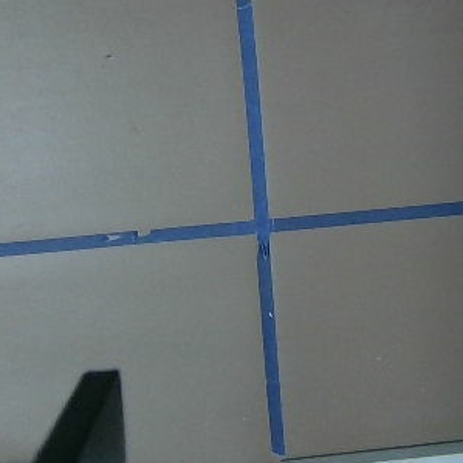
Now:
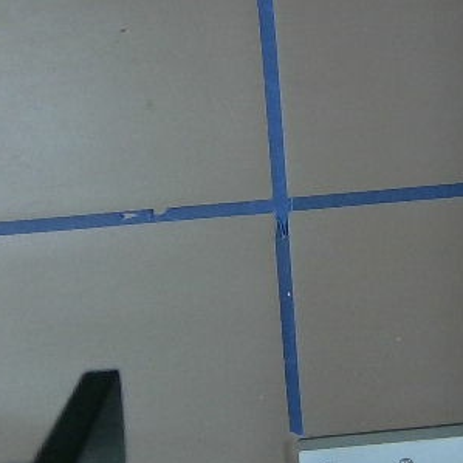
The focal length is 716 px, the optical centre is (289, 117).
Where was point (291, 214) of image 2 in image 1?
[273, 235]
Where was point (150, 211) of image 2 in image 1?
[135, 233]
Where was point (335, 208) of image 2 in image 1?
[315, 229]
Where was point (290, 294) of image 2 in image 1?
[272, 315]
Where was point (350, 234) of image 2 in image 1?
[331, 255]
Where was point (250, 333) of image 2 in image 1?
[232, 354]
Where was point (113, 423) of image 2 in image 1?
on the gripper
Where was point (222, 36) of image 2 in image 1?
[204, 61]
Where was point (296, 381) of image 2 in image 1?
[278, 402]
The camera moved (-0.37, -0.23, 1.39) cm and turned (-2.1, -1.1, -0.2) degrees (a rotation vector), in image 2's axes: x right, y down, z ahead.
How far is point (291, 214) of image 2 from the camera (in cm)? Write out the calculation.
Match in image 1: (273, 235)
Lens distortion: small
With the camera's turn undone = (273, 235) rotated by (2.1, 1.1, 0.2) degrees = (286, 208)
Shift in y = 208 − 214 = -6 px, too small to triangulate
Depth ≈ 50.2 cm
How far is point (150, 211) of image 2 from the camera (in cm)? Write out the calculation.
Match in image 1: (135, 233)
Lens distortion: small
With the camera's turn undone = (135, 233) rotated by (2.1, 1.1, 0.2) degrees = (150, 205)
Shift in y = 205 − 211 = -6 px, too small to triangulate
Depth ≈ 49.8 cm
